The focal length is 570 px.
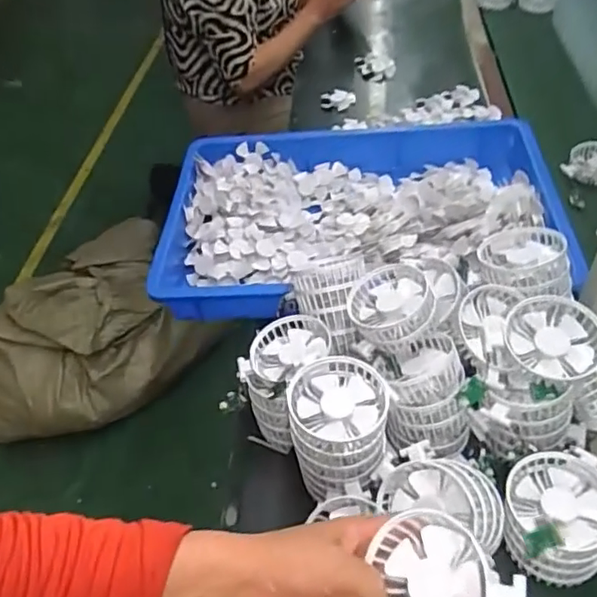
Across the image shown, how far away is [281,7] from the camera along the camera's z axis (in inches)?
49.32

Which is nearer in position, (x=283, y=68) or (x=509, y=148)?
(x=509, y=148)

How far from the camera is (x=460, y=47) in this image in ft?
3.89

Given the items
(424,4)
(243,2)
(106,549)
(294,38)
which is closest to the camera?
(106,549)

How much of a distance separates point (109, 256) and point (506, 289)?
1.21 m

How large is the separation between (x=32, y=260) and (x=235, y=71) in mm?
1134

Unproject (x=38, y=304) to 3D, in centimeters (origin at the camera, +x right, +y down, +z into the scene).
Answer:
(-65.7, 1.4, 141.4)

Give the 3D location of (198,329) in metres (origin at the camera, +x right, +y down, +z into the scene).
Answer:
(-0.267, 0.083, 1.509)

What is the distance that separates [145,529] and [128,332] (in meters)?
1.10

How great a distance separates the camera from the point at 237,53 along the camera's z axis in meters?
1.21

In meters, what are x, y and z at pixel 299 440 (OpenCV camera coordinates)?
(0.001, 0.128, 0.515)

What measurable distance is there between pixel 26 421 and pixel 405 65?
4.013ft

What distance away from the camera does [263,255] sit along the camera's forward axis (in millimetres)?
825

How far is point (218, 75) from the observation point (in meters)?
1.26

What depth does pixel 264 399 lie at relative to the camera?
1.989 feet

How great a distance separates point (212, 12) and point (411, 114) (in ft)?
1.55

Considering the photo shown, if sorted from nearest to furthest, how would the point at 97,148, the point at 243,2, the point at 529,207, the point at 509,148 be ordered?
the point at 529,207
the point at 509,148
the point at 243,2
the point at 97,148

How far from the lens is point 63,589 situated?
36.0cm

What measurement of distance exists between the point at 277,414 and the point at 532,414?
0.836 ft

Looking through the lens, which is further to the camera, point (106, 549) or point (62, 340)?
point (62, 340)

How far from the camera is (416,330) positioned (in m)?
0.59

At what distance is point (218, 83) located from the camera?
1.29 meters

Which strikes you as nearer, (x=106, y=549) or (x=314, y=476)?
(x=106, y=549)
